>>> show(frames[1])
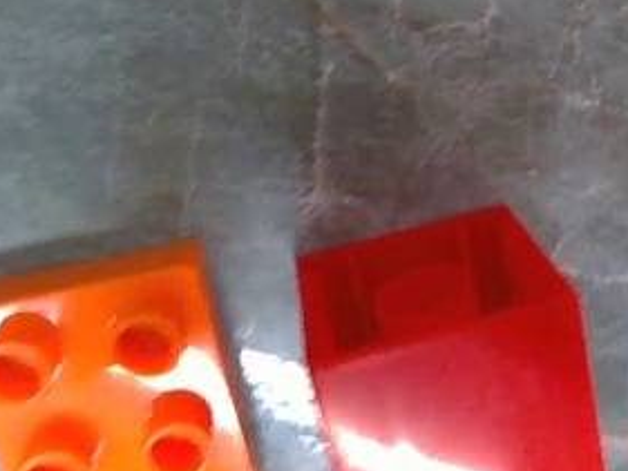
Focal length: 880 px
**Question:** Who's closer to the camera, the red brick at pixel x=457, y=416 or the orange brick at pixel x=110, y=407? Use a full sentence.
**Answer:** Comparing the red brick at pixel x=457, y=416 with the orange brick at pixel x=110, y=407, the nearer to the camera is the red brick.

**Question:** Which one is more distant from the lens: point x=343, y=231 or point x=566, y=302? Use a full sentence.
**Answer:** In this photo, of point x=343, y=231 and point x=566, y=302, the more distant one is point x=343, y=231.

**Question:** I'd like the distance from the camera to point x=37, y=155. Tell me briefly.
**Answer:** The camera is separated from point x=37, y=155 by 11.8 centimetres.

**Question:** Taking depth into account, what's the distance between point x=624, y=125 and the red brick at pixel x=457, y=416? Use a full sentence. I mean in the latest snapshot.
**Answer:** Measured point to point, point x=624, y=125 and the red brick at pixel x=457, y=416 are 5.1 centimetres apart.

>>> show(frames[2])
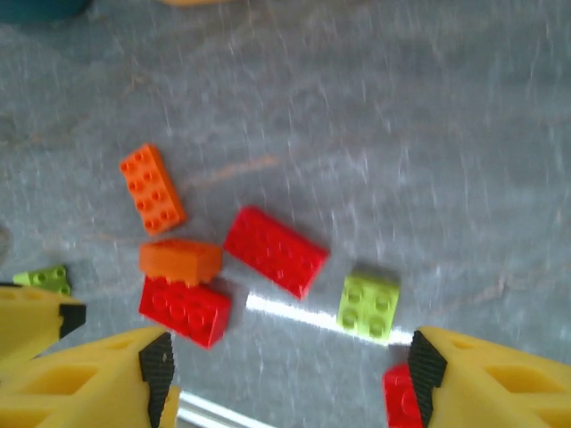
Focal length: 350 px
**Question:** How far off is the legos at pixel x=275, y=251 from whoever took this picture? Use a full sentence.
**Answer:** The legos at pixel x=275, y=251 is at a depth of 21.9 centimetres.

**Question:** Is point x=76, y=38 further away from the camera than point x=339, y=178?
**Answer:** yes

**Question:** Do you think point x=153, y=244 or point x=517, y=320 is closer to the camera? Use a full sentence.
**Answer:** Of point x=153, y=244 and point x=517, y=320, the camera is closer to point x=517, y=320.

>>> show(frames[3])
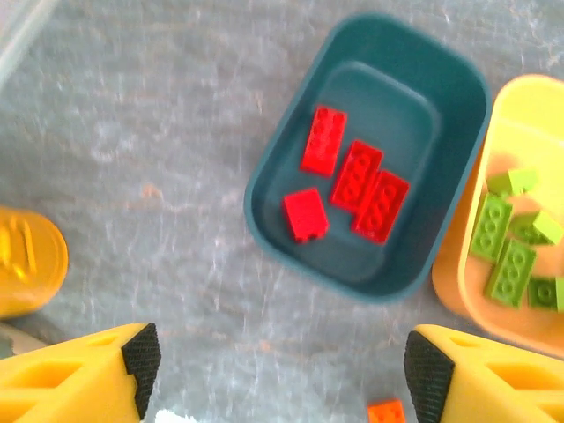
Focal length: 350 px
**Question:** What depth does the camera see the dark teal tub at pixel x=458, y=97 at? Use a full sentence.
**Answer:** The depth of the dark teal tub at pixel x=458, y=97 is 34.3 centimetres.

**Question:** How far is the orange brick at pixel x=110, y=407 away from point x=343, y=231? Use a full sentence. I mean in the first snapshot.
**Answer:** distance from the orange brick at pixel x=110, y=407 to point x=343, y=231 is roughly 3.8 centimetres

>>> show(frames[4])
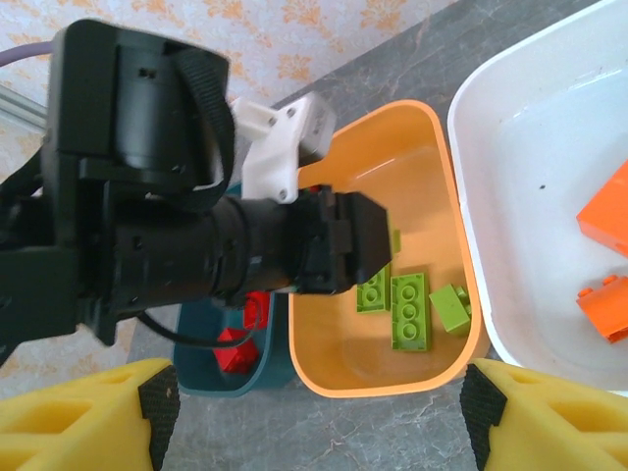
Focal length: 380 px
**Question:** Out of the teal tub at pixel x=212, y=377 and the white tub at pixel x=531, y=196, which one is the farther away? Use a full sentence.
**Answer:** Ranking the teal tub at pixel x=212, y=377 and the white tub at pixel x=531, y=196 by depth, the farther comes out as the teal tub.

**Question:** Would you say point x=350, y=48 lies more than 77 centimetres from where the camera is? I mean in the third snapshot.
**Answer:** no

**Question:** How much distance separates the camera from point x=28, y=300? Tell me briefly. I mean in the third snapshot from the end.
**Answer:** The camera sees point x=28, y=300 at a depth of 18.3 centimetres.

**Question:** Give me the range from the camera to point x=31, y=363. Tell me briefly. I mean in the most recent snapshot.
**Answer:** Point x=31, y=363 appears at a camera distance of 59.7 centimetres.

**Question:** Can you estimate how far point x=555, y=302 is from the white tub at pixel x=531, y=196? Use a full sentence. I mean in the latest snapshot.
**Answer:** The distance of the white tub at pixel x=531, y=196 from point x=555, y=302 is about 8.5 centimetres.

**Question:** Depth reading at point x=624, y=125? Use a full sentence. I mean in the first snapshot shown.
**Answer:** By my estimate, point x=624, y=125 is 12.1 centimetres from the camera.

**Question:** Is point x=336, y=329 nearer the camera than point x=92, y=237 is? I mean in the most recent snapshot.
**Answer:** no

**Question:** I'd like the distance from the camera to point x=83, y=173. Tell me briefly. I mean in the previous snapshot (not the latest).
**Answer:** In camera coordinates, point x=83, y=173 has a depth of 32.3 centimetres.

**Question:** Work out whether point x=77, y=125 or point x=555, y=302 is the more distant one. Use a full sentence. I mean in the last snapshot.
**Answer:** Of point x=77, y=125 and point x=555, y=302, the one sitting further away is point x=555, y=302.

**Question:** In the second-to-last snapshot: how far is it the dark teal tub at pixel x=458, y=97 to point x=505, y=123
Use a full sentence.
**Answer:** The actual distance between the dark teal tub at pixel x=458, y=97 and point x=505, y=123 is close to 8.2 centimetres.

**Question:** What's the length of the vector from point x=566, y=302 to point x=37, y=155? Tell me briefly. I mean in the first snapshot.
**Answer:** Going straight from point x=566, y=302 to point x=37, y=155 covers 6.9 centimetres.

